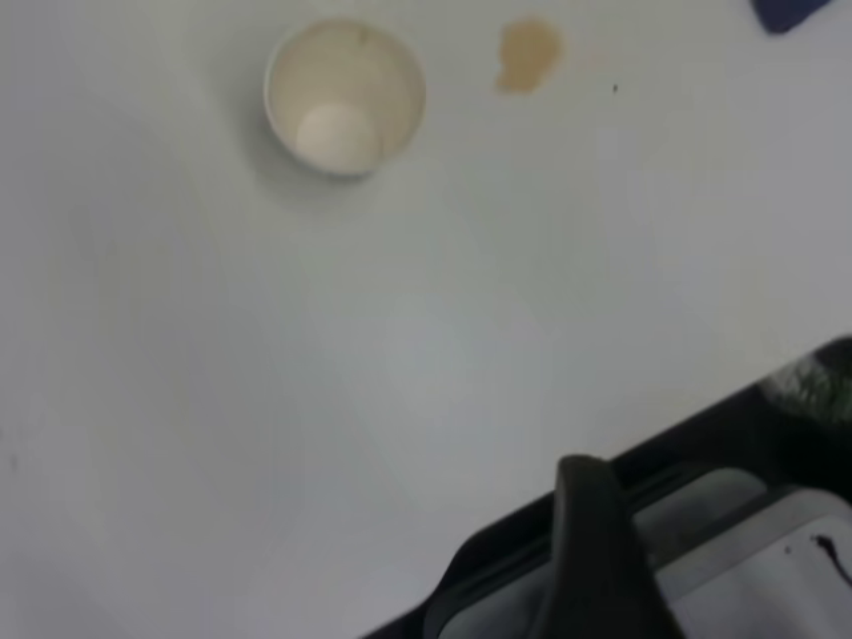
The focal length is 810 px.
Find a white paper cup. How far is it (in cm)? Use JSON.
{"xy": [344, 97], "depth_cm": 56.2}
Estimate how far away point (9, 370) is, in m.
0.524
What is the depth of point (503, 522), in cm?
57.9
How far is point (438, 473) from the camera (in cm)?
56.6
